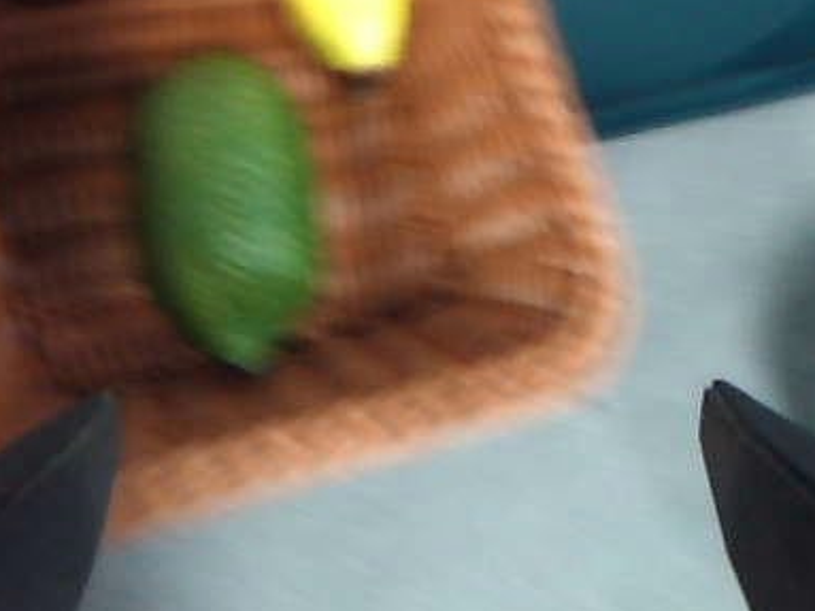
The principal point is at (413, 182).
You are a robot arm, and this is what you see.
Prompt: How many mm is the avocado from the camera along each axis? The axes are x right, y down, z forward; give signed x, y, z.
Response: -50, 7, 254

